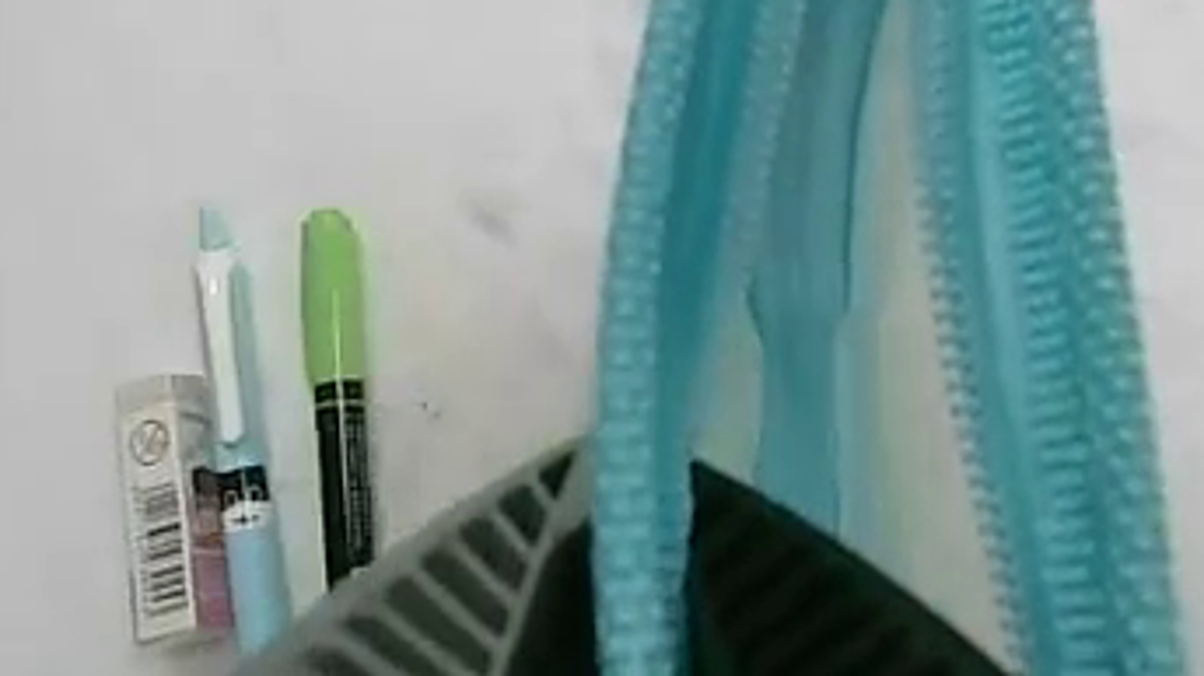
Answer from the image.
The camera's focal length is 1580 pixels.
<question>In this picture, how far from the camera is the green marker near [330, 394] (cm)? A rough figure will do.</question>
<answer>I'd say 35cm.</answer>
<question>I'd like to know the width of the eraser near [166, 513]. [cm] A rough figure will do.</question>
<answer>Somewhere near 2cm.</answer>
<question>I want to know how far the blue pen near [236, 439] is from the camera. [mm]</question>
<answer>Somewhere near 356mm.</answer>
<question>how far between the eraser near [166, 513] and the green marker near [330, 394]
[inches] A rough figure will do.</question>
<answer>Straight line: 2in.</answer>
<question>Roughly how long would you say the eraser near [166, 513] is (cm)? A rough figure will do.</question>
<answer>6cm end to end.</answer>
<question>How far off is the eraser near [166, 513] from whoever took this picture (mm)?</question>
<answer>353mm.</answer>
